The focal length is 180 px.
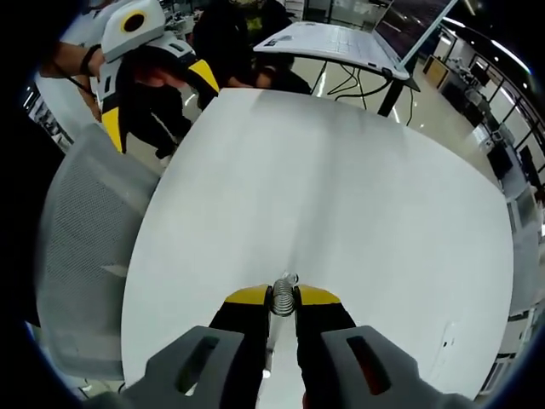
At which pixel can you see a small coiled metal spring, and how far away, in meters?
[283,295], 0.105 meters

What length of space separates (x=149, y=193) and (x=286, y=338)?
0.308 meters

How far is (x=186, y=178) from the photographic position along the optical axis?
261 mm

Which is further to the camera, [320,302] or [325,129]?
[325,129]

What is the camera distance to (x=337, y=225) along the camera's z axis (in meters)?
0.239

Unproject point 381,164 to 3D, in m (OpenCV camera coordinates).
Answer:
(0.185, -0.079, 0.283)

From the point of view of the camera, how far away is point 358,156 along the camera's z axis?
0.287 metres

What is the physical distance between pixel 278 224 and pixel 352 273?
0.120 metres

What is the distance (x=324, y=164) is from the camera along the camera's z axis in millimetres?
277

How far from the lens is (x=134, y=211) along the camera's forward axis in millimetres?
236

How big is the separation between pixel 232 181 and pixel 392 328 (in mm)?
327

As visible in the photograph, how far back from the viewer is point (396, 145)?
30.7 centimetres

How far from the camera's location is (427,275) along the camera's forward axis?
0.208 meters

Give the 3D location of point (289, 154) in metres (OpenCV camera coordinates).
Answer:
(0.016, -0.087, 0.281)

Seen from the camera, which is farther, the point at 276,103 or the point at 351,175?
the point at 276,103

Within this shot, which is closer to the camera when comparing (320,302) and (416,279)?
(320,302)

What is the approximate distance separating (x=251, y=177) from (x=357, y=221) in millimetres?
167

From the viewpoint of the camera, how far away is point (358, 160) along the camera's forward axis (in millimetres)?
283
